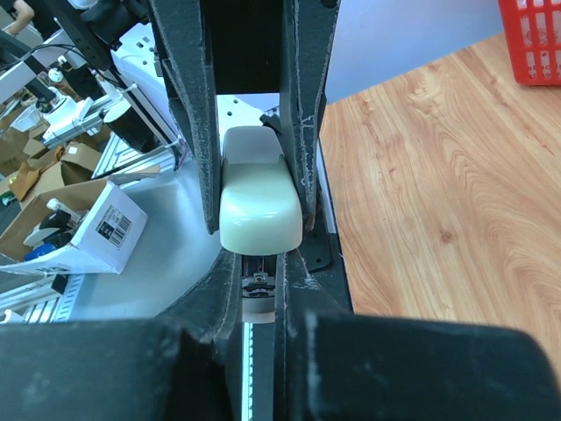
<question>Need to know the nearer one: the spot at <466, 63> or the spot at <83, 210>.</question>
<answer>The spot at <466, 63>.</answer>
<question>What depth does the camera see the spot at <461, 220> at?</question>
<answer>About 16.8 inches.</answer>
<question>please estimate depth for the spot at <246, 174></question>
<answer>About 5.5 inches.</answer>
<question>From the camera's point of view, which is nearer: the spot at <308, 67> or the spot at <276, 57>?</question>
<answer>The spot at <308, 67>.</answer>
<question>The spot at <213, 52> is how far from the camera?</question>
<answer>About 6.5 inches.</answer>
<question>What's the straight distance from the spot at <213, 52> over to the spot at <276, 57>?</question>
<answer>About 1.1 inches.</answer>
